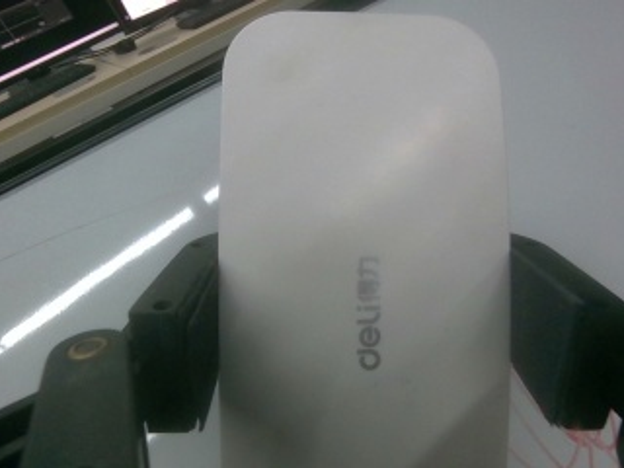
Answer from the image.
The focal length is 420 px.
Q1. So how far away from us is the point at (445, 350) in this picture?
A1. Measured from the camera, the point at (445, 350) is 86 millimeters away.

Q2. How far do you reckon the point at (429, 100) is from the point at (424, 412)?
A2. The point at (424, 412) lies at a distance from the point at (429, 100) of about 66 millimeters.

Q3. How far from the camera would you say the point at (223, 348) is?
A3. The range from the camera to the point at (223, 348) is 86 millimeters.

Q4. What is the depth value of the point at (350, 36)?
A4. Looking through the camera, the point at (350, 36) is about 94 millimeters away.

Q5. Where along the depth axis is the point at (285, 422), counting from the camera?
A5. Measured from the camera, the point at (285, 422) is 85 millimeters away.

Q6. Can you tell how far the point at (429, 100) is from the camera?
A6. Seen from the camera, the point at (429, 100) lies at a depth of 92 millimeters.

Q7. What's the z-distance of the point at (424, 412) from the camera?
A7. The depth of the point at (424, 412) is 85 millimeters.

Q8. For this image, determine the depth of the point at (283, 59).
A8. From where the picture was taken, the point at (283, 59) is about 93 millimeters away.

